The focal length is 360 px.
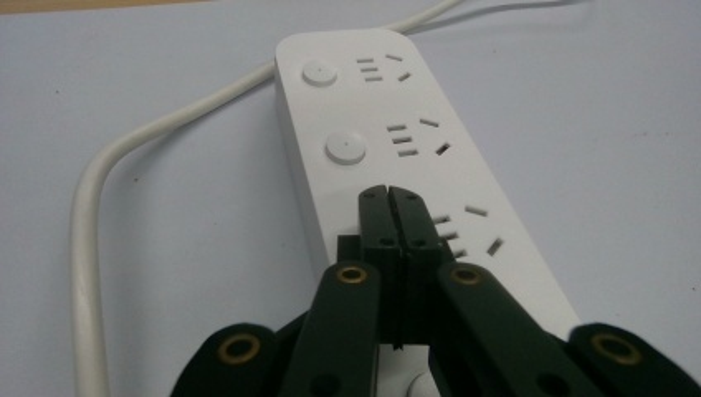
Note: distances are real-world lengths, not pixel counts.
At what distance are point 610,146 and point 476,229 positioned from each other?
5.18 inches

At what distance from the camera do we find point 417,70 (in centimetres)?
16.1

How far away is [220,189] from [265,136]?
0.035 meters

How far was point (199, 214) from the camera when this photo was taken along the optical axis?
0.473 ft

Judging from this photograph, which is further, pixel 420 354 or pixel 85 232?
pixel 85 232

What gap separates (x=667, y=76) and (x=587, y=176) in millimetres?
127

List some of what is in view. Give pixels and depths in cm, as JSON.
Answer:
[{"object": "strip", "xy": [372, 124], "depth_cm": 13.9}]

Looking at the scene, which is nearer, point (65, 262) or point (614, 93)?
point (65, 262)

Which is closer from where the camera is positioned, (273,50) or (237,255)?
(237,255)

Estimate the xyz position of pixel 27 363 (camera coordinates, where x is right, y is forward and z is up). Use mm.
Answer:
(-100, 110, -51)

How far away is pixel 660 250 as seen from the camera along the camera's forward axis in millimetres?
159

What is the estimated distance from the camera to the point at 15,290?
122 mm

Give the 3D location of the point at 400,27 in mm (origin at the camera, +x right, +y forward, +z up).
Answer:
(31, 225, 108)

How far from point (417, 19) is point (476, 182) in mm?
148

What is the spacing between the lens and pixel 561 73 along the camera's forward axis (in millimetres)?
226

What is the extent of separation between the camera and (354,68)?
0.516 feet

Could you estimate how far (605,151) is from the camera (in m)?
0.191

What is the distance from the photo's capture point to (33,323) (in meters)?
0.117
